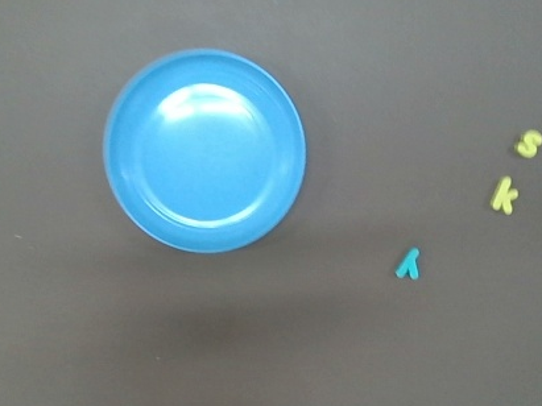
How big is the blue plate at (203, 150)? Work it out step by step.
Real size ≈ 19.7 cm
Opposite edges: (205, 50), (205, 252)
Size in pixels = 252 - 50 = 202 px
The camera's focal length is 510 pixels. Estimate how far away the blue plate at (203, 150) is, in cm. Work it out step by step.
Depth = focal length × real size / size in pixels = 510 × 19.7 / 202 = 49.7 cm
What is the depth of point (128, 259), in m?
0.550
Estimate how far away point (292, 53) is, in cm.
50.5
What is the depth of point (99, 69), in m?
0.511
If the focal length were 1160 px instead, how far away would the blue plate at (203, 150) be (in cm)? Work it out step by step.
Depth = focal length × real size / size in pixels = 1160 × 19.7 / 202 = 113.1 cm
